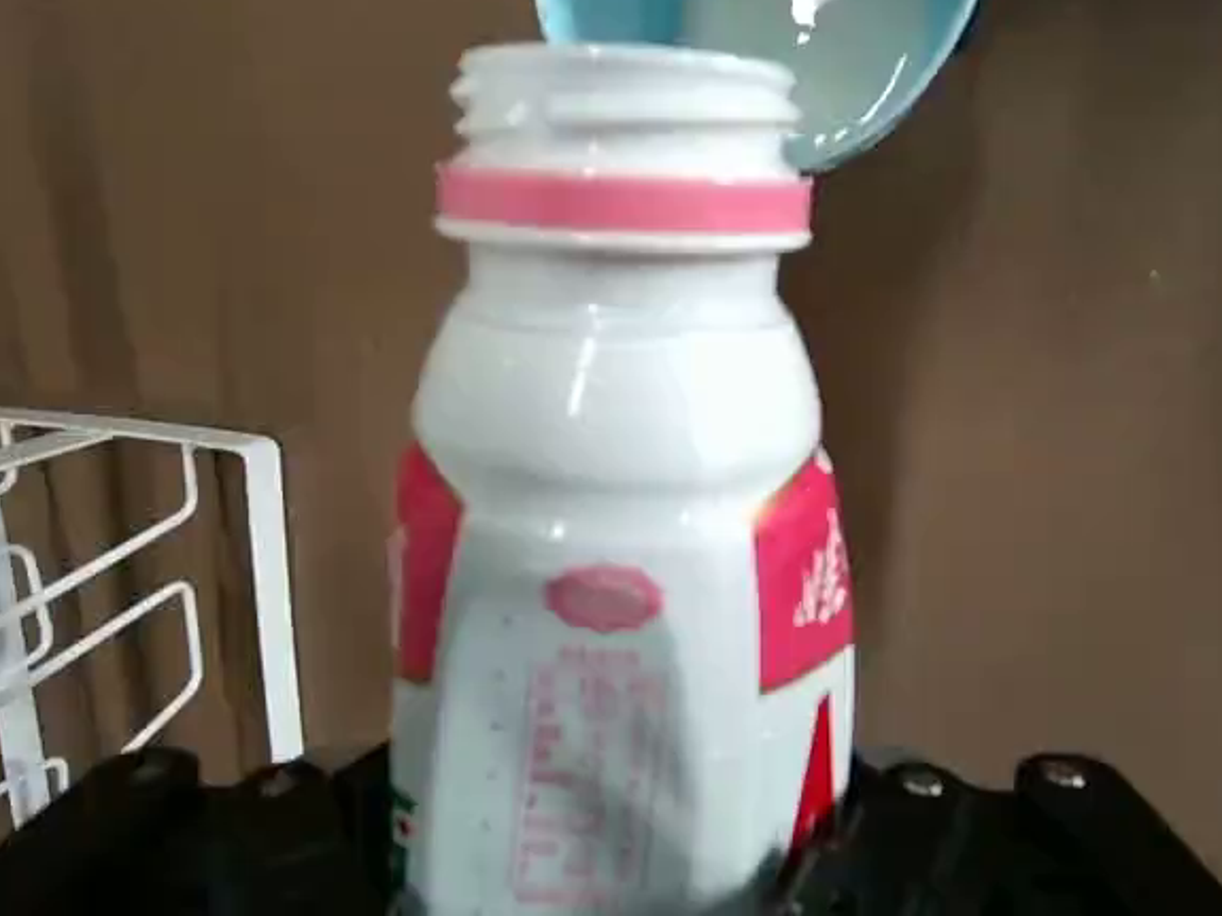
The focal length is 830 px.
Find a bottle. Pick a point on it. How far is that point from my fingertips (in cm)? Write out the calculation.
Where the fingertips would meet: pixel (634, 685), depth: about 15.6 cm
Bottle: pixel (623, 532), depth: about 7.6 cm
Forward = object depth - fingertip depth = 7.6 - 15.6 = -8.0 cm
Right of the fingertips: about 0.3 cm
Down from the fingertips: about -4.0 cm
Distance = sqrt(forward^2 + right^2 + down^2) = sqrt((-8.0)^2 + 0.3^2 + (-4.0)^2) = 8.9 cm
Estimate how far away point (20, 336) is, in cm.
29.1
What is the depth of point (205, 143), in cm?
25.7
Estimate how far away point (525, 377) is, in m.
0.076
